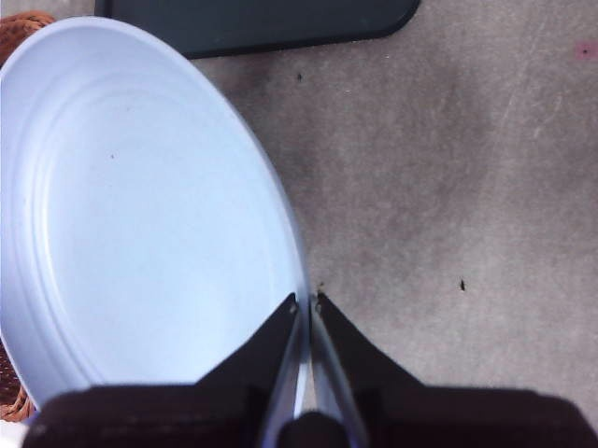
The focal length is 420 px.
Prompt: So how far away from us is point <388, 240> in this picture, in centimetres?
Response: about 25.4 cm

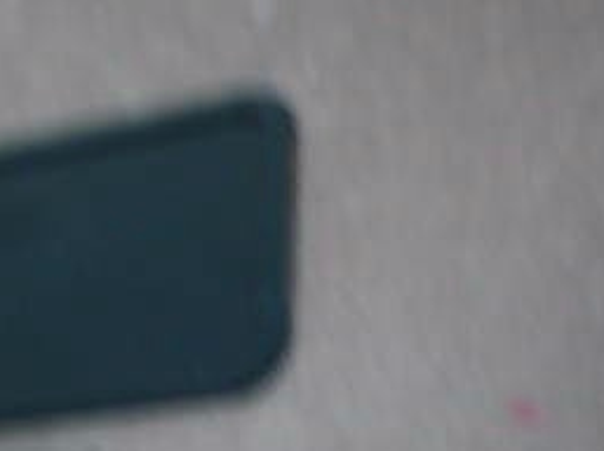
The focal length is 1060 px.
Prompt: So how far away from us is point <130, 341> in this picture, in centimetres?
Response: about 42.0 cm

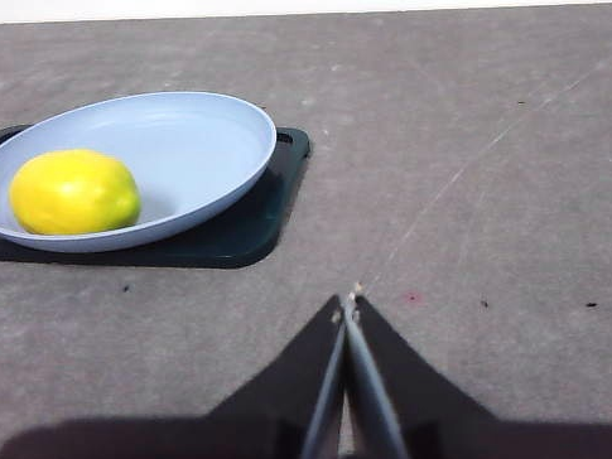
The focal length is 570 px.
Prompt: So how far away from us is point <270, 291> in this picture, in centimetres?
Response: about 31.8 cm

